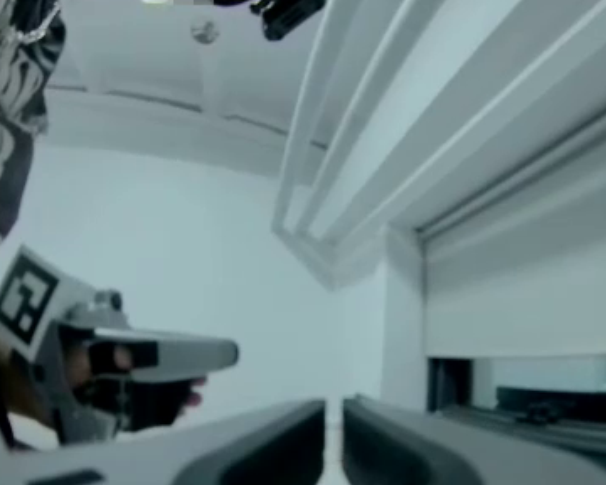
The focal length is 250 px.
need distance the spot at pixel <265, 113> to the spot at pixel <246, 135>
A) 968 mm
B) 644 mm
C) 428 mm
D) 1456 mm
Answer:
C
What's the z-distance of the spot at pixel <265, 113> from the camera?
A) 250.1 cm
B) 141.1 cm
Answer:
A
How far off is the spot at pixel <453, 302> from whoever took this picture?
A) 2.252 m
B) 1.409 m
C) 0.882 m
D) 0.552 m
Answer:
C
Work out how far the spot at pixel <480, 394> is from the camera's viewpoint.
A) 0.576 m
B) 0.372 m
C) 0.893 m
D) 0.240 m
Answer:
C
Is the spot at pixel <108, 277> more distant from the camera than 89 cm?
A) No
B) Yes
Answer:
B
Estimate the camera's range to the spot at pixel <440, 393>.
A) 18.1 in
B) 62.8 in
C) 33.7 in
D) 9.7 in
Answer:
C
